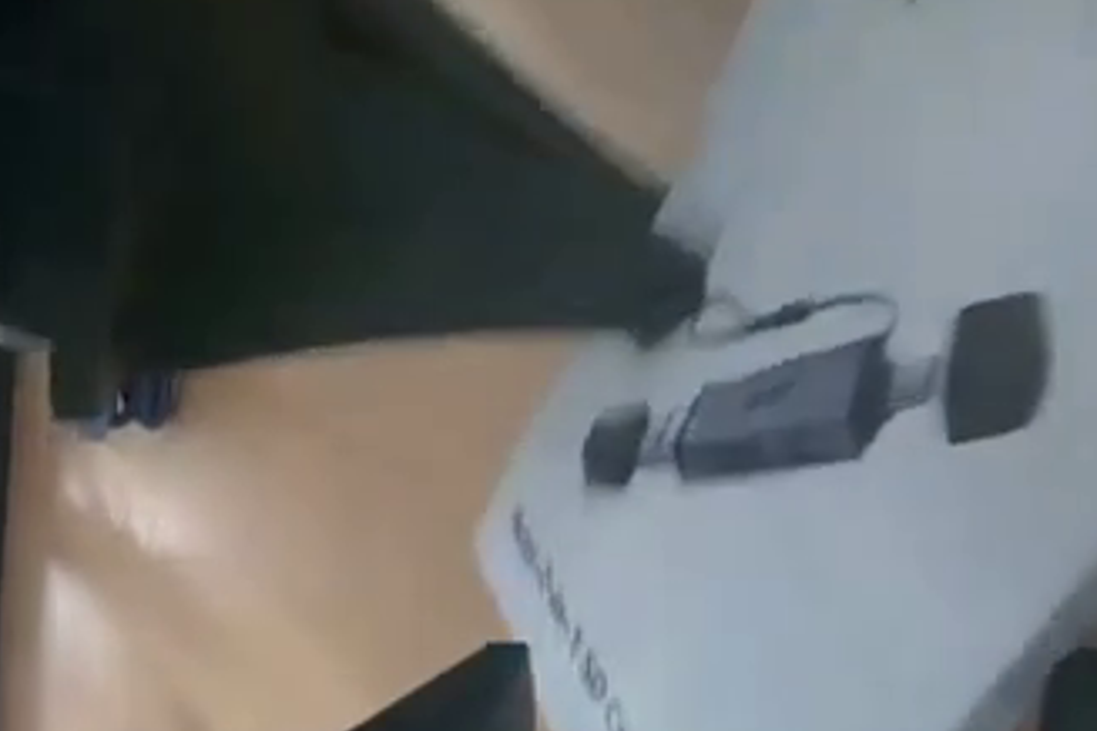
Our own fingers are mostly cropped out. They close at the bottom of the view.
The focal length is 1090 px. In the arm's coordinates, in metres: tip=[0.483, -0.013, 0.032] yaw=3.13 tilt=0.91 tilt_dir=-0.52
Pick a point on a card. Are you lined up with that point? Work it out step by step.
Card: at (974, 497)
Going straight down, the gripper lands at: (903, 701)
Error right in the image ≈ 0.008 m
Error up in the image ≈ 0.023 m
Image right, in the arm's axes = (cos(yaw), sin(yaw)) = (cos(3.13), sin(3.13)) = (-1.000, 0.012)
Image up, in the arm's axes = (-sin(yaw), cos(yaw)) = (-0.012, -1.000)
Move = error right × image right + error up × image up = 0.008 × (-1.000, 0.012) + 0.023 × (-0.012, -1.000) = (-0.008, -0.023) m
New position = tip + move = (0.483, -0.013) + (-0.008, -0.023) = (0.475, -0.036) m
Length of the move = √((-0.008)² + (-0.023)²) = 0.024 m
Lined up (within 0.02 m)? 0.024 ≥ 0.02, so no
